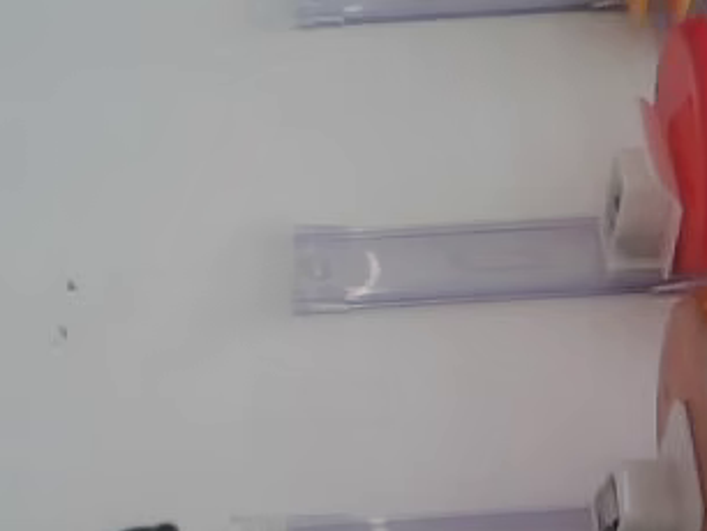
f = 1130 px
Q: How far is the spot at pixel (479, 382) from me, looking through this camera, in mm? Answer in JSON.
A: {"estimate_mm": 364}
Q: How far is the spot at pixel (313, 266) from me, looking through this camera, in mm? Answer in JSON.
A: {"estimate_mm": 400}
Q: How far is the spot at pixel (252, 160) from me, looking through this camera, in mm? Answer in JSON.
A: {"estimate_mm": 435}
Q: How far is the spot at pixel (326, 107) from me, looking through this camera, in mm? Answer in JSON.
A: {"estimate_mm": 450}
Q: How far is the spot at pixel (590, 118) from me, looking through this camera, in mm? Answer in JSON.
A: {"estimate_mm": 435}
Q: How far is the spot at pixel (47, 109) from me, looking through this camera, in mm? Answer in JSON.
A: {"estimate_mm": 460}
